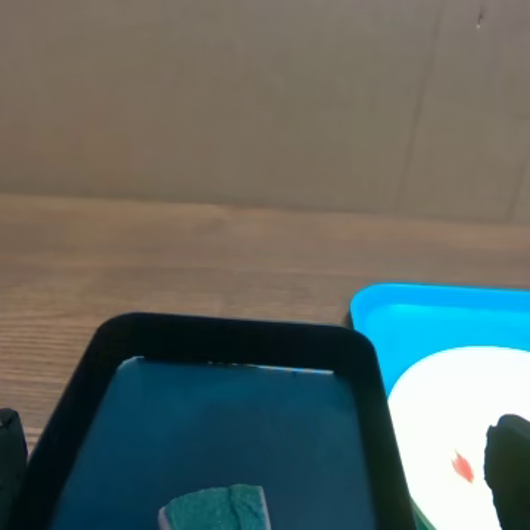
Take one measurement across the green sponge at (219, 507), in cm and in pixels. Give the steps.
Actual size: about 4.8 cm
Endpoints: (164, 507), (265, 507)
Apparent size = 265 - 164 = 101 px
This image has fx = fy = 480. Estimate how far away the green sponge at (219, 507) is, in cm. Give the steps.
Distance = focal length * actual size / apparent size = 480 * 4.8 / 101 = 22.8 cm
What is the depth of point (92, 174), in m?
0.620
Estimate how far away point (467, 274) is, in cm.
49.3
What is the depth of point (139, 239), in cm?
52.4
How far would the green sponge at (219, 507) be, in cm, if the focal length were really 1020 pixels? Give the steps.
Distance = focal length * actual size / apparent size = 1020 * 4.8 / 101 = 48.5 cm
